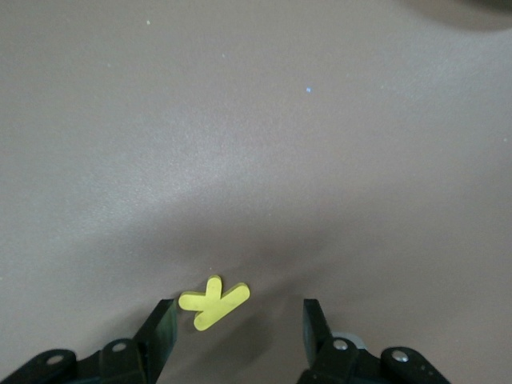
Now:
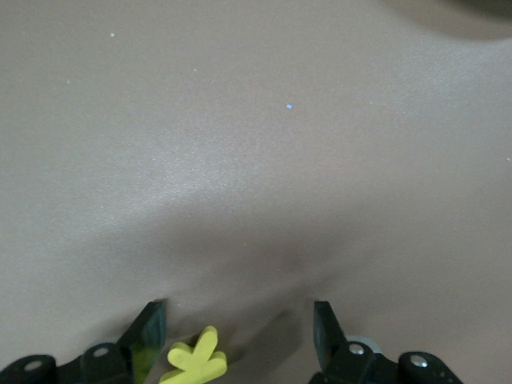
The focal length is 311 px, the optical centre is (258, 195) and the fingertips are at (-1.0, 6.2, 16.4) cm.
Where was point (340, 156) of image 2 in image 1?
[354, 136]
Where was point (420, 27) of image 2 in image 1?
[426, 18]
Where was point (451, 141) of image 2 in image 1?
[454, 123]
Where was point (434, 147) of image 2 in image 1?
[438, 129]
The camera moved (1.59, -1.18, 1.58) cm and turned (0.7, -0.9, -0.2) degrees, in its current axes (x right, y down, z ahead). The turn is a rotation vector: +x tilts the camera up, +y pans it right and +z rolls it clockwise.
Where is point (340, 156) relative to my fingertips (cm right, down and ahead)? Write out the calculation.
In image 1: (354, 136)
Lens distortion: small
Without the rotation = (354, 136) rotated by (-0.7, 0.9, 0.2) degrees = (359, 140)
Disparity in x = 359 - 340 = 19 px
Pixels from centre = 359 - 258 = 101 px
Depth = (focal length × move right - pixels from centre × move ahead) / disparity = (311 × 1.59 - 101 × 1.58) / 19 = (494.49 - 159.58) / 19 = 334.91 / 19 = 17.6 cm
Right of the camera = (x - centre x) × depth / focal length = (340 - 258) × 17.6 / 311 = 4.6 cm
Down from the camera = (y - centre y) × depth / focal length = (156 - 195) × 17.6 / 311 = -2.2 cm
From the fingertips = (right, down, depth) - fingertips = (4.6, -2.2, 17.6) - (-1.0, 6.2, 16.4) = (5.6, -8.4, 1.2) cm
Between the fingers? no
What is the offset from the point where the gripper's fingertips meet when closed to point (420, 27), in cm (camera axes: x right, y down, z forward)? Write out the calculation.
In image 1: (426, 18)
Lens distortion: small
Without the rotation = (426, 18) rotated by (-0.7, 0.9, 0.2) degrees = (432, 22)
Disparity in x = 432 - 420 = 12 px
Pixels from centre = 432 - 258 = 174 px
Depth = (focal length × move right - pixels from centre × move ahead) / disparity = (311 × 1.59 - 174 × 1.58) / 12 = (494.49 - 274.92) / 12 = 219.57 / 12 = 18.3 cm
Right of the camera ≈ 9.7 cm
Down from the camera ≈ -10.1 cm
From the fingertips = (right, down, depth) - fingertips = (9.7, -10.1, 18.3) - (-1.0, 6.2, 16.4) = (10.7, -16.3, 1.9) cm
Between the fingers? no
